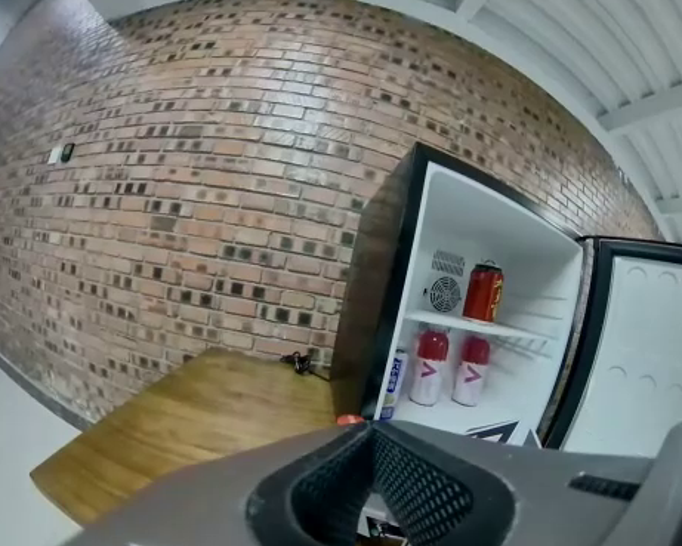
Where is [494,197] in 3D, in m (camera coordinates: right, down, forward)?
(0.218, -0.117, 0.278)

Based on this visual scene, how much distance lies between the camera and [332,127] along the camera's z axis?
0.77 meters

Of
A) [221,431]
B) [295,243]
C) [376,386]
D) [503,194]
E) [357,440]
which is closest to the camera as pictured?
[357,440]

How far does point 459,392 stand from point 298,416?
0.37 m

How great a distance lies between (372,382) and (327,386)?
1.152ft

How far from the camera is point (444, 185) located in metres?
0.29

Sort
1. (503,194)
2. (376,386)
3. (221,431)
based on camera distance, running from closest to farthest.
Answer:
(376,386) → (503,194) → (221,431)

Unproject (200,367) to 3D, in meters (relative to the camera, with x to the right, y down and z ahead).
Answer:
(-0.380, 0.238, 0.514)

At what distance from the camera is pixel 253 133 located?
0.75 metres

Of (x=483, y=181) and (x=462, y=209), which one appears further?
(x=462, y=209)

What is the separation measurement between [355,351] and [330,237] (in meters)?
0.50

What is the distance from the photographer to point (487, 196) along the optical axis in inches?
11.05

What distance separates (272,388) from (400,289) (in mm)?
431

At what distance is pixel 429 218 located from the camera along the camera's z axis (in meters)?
0.42

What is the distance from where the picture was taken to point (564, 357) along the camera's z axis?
292 millimetres

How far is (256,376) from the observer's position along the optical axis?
21.11 inches

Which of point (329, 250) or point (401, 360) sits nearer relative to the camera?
point (401, 360)

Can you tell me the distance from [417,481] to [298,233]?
751mm

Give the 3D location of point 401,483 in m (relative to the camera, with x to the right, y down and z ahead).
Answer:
(0.023, 0.085, 0.064)

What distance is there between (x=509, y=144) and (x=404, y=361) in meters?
1.13

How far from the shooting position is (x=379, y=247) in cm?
32.9

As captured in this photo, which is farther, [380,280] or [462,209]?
[462,209]

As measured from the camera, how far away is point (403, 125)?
79.2 centimetres
